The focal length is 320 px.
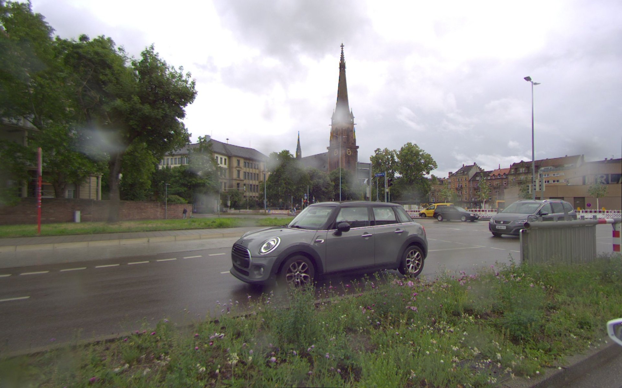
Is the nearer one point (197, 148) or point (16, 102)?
point (16, 102)

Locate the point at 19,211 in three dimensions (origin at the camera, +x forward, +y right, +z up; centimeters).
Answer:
(2828, -2601, -126)

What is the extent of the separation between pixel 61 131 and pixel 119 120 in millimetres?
10059

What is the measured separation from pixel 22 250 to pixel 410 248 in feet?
41.3

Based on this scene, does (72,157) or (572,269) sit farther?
(72,157)

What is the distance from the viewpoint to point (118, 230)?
14.6m

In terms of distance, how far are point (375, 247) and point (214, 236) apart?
1014cm

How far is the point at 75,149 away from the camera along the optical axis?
28.5 meters

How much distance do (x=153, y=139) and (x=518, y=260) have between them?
19.3 metres

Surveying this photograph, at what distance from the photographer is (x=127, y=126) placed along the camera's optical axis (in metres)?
18.6

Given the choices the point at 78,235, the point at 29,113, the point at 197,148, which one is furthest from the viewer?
the point at 197,148

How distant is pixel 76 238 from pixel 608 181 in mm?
61898

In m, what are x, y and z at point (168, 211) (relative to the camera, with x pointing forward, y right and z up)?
(45.33, -20.54, -2.13)

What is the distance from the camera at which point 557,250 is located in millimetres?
6110

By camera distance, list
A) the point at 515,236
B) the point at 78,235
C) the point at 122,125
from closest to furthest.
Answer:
the point at 515,236, the point at 78,235, the point at 122,125

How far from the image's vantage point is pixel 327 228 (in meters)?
5.72

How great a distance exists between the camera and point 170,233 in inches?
530

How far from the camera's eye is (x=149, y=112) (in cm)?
1716

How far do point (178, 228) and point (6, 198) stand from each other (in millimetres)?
21041

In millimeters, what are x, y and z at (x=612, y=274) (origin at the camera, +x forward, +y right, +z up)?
(5964, 5583, -1414)

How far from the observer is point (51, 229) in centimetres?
1407

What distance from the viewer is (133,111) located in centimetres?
1736

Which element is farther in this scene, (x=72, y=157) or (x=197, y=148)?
(x=197, y=148)
